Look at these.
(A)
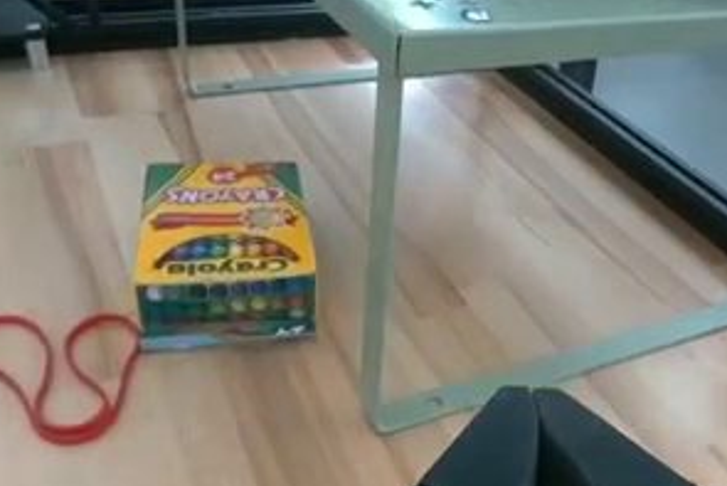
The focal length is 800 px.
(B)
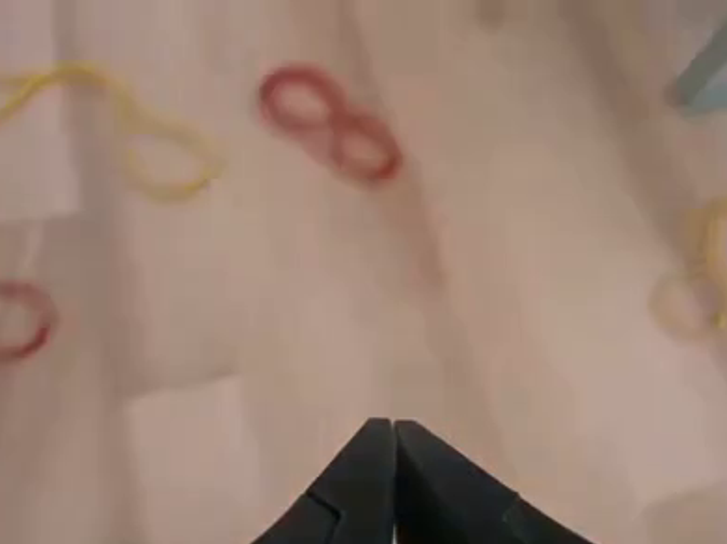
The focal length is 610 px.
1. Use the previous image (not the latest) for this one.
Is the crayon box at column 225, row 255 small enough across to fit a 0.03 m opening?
no
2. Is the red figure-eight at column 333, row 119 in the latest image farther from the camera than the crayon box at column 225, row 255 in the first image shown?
no
